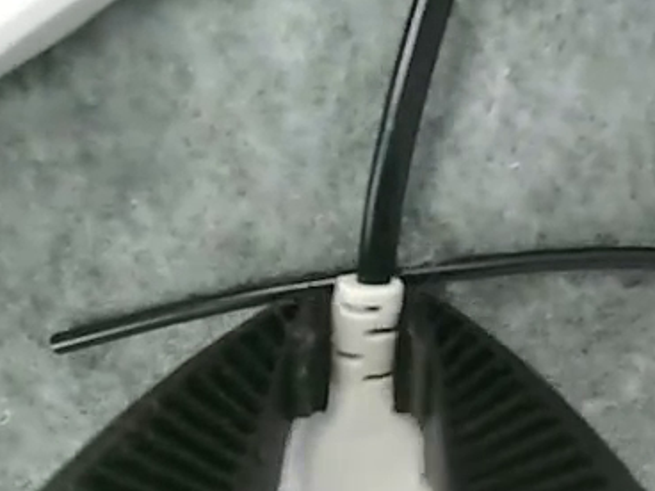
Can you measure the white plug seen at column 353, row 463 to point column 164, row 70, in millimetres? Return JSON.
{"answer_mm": 64}
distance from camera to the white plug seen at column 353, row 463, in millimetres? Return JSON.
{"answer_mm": 125}
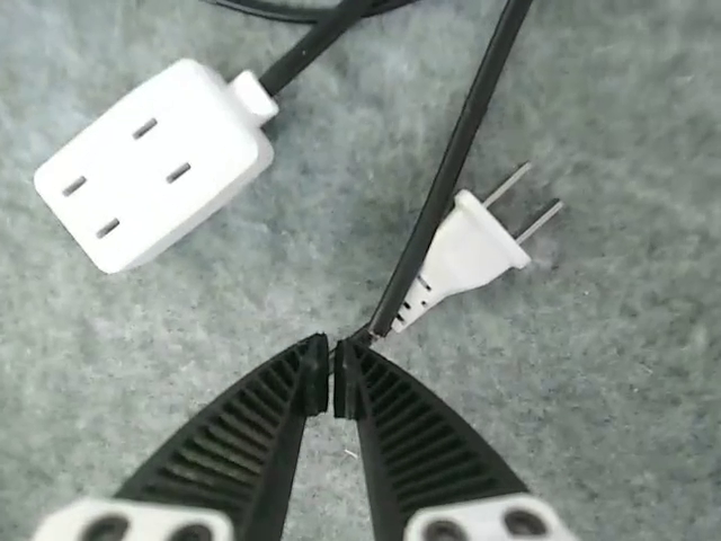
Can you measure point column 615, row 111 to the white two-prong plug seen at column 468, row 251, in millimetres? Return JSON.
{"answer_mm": 51}
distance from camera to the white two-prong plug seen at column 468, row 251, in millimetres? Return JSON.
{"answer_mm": 126}
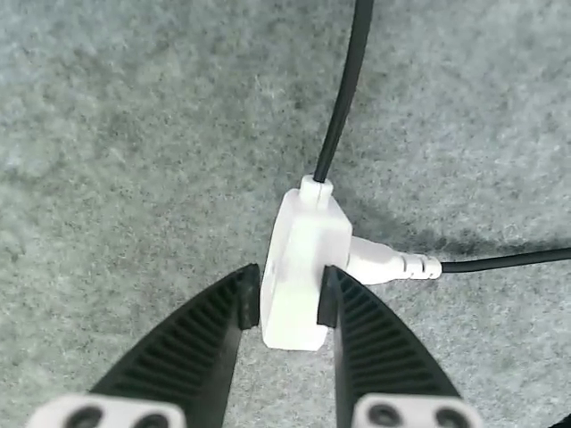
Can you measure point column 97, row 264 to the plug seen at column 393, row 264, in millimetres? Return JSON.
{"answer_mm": 113}
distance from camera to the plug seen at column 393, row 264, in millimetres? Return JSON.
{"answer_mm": 141}
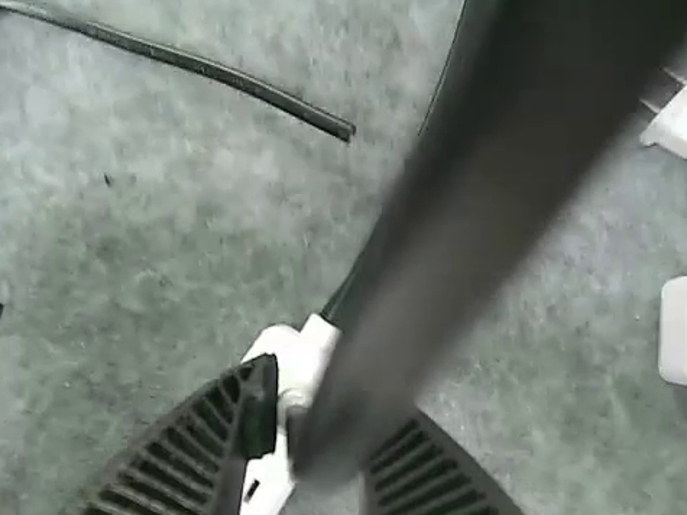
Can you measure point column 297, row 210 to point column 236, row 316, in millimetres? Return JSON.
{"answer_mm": 37}
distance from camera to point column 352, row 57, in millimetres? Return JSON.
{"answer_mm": 204}
